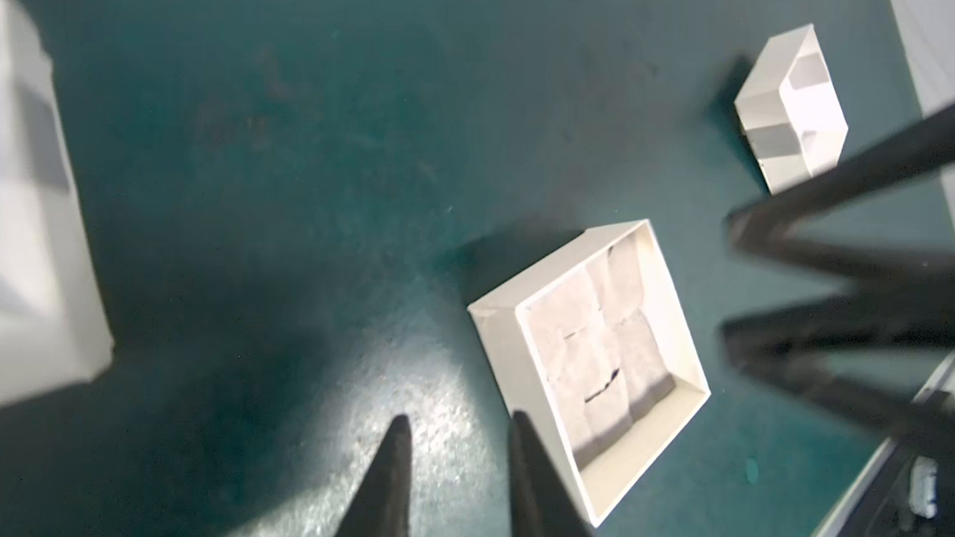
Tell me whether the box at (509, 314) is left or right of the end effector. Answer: right
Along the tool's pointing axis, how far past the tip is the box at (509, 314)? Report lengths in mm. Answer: about 43 millimetres
